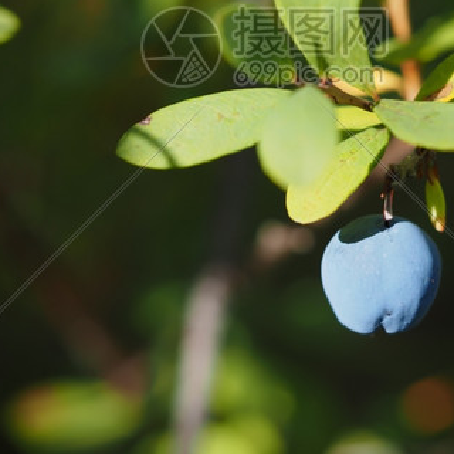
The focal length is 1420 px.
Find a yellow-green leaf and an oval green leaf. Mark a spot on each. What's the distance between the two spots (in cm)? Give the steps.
Yellow-green leaf: at (338, 176), depth ~ 10.9 cm
Oval green leaf: at (199, 129), depth ~ 10.8 cm
Gap in the image plane ~ 1.1 cm
Depth gap = 10.9 - 10.8 = 0.1 cm
Total distance = sqrt(gap in the image plane**2 + depth gap**2) = sqrt(1.1**2 + 0.1**2) = 1.1 cm
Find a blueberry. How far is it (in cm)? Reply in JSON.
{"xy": [380, 274], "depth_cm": 11.5}
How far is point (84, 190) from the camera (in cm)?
21.5
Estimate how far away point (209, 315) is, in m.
0.189
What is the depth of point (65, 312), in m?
0.207
